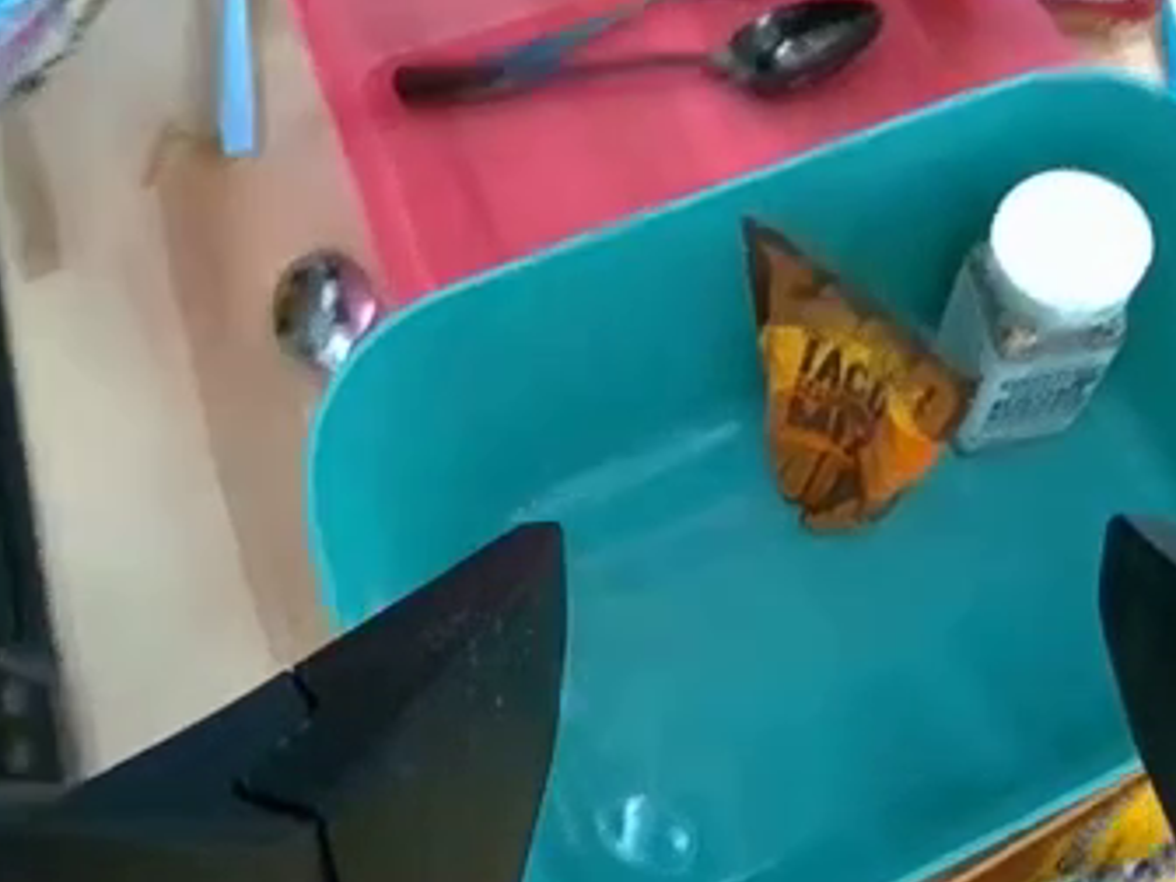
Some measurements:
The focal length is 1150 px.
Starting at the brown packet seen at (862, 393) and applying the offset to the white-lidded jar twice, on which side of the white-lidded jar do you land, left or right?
right
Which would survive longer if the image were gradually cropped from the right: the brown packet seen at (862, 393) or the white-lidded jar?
the brown packet
